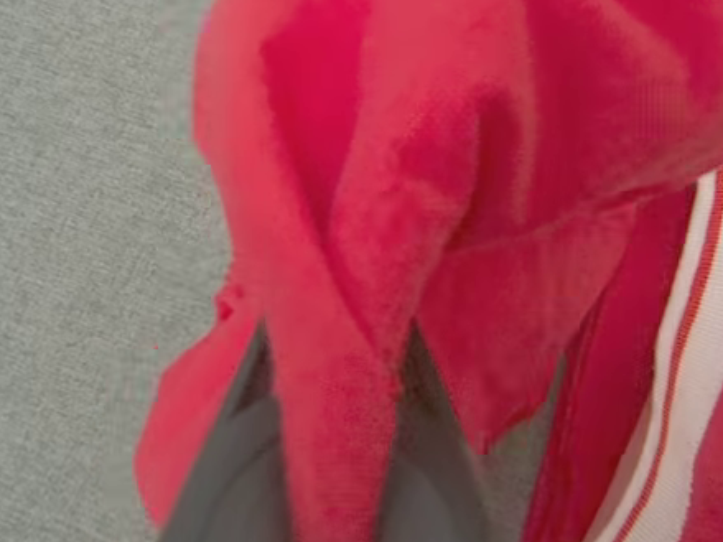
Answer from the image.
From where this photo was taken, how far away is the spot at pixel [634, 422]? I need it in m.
approx. 0.197 m
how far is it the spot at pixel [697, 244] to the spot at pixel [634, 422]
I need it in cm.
approx. 4.6 cm
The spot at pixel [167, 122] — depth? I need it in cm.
approx. 25.0 cm
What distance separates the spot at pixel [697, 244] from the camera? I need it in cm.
approx. 19.7 cm
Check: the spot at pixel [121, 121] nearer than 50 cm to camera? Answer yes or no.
yes
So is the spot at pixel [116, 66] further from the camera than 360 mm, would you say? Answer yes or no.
no
